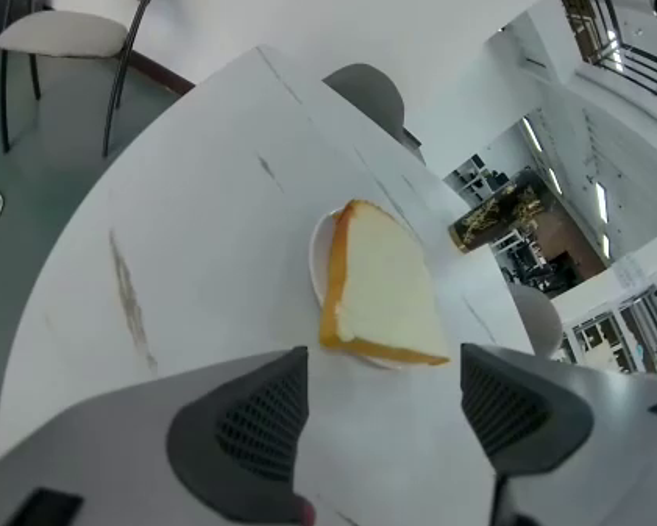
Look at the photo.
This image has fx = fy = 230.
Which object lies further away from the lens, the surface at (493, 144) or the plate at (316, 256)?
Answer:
The surface at (493, 144) is deeper.
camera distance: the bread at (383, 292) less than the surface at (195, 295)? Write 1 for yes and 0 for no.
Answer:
0
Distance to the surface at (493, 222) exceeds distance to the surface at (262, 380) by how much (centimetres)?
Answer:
I'd say 26.6 centimeters.
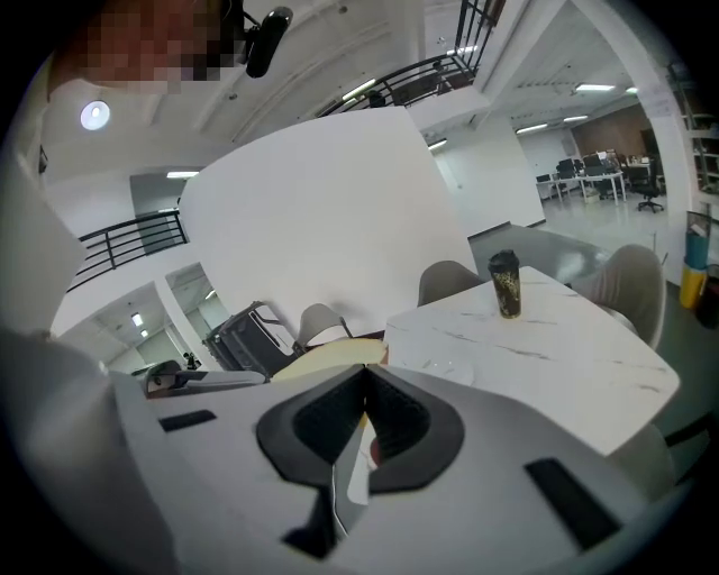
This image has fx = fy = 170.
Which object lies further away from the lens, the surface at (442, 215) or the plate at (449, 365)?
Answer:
The surface at (442, 215) is deeper.
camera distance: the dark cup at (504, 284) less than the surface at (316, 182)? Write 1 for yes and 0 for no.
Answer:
1
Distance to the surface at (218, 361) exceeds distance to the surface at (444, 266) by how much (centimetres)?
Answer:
I'd say 114.2 centimeters.
